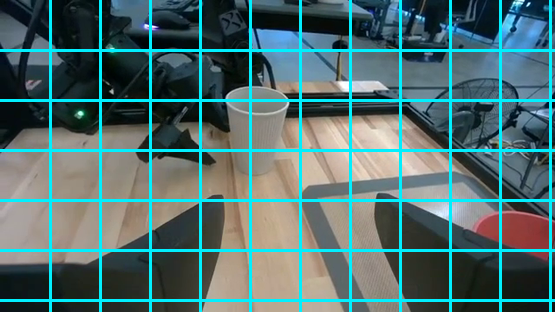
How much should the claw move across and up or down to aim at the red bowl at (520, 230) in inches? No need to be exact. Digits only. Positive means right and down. (+10, +5)
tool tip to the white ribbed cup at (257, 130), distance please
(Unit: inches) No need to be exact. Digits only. 10
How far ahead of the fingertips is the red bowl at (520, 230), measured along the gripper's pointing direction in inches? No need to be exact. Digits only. 6
